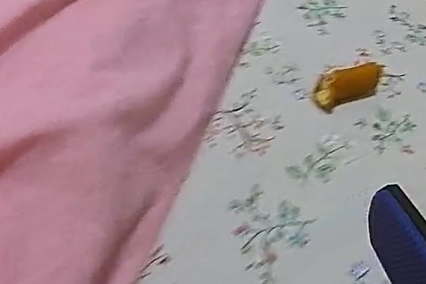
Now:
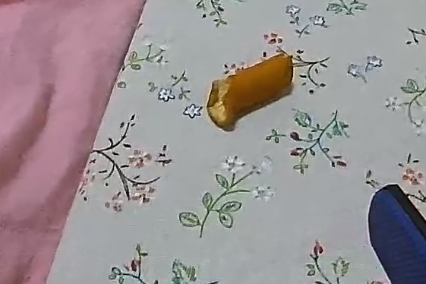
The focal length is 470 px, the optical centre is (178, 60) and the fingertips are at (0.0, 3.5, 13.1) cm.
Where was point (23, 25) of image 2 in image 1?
[171, 2]
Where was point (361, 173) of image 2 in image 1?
[424, 161]
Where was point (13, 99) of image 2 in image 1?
[163, 57]
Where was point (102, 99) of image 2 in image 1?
[224, 74]
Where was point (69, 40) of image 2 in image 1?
[204, 23]
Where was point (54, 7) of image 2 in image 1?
out of view
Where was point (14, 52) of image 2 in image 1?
[165, 20]
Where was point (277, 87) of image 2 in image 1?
[366, 88]
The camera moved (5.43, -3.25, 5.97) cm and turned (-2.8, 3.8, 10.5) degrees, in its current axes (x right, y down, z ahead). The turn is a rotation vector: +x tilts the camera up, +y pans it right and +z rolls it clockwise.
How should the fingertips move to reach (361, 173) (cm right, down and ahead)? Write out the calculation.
In image 1: (424, 161)
Lens distortion: significant, but it mostly cancels in the depth
With the camera's turn undone = (424, 161) rotated by (2.8, -3.8, -10.5) degrees = (396, 93)
Shift in y = 93 - 173 = -80 px
Pixels from centre = 93 - 60 = 33 px
Depth = (focal length * move down - pixels from centre * move ahead) / shift = (470 * (-3.25) - 33 * 5.97) / (-80) = (-1527.5 - 197.01) / (-80) = -1724.51 / (-80) = 21.6 cm
Right of the camera ≈ 9.1 cm
Down from the camera ≈ 5.6 cm
From the fingertips = (right, down, depth) - fingertips = (9.1, 5.6, 21.6) - (0.0, 3.5, 13.1) = (9.1, 2.1, 8.5) cm
Is that point where the fingertips would close? no
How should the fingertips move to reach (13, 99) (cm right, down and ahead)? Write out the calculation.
In image 1: (163, 57)
Lens distortion: too large to triangulate
Estimated depth ≈ 22.8 cm
Right of the camera ≈ -8.4 cm
Down from the camera ≈ 2.0 cm
From the fingertips = (right, down, depth) - fingertips = (-8.4, 2.0, 22.8) - (0.0, 3.5, 13.1) = (-8.4, -1.5, 9.7) cm
Is that point where the fingertips would close? no
